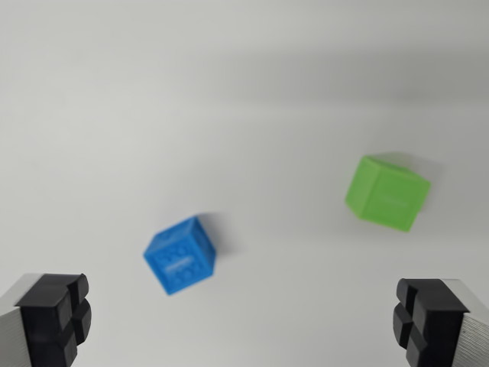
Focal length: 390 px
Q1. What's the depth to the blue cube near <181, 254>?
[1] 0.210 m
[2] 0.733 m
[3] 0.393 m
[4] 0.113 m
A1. 3

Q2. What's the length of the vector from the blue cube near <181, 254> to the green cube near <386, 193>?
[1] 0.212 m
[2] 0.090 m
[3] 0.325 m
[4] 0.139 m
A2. 1

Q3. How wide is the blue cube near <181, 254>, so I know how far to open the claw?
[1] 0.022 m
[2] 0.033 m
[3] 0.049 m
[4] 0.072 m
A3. 4

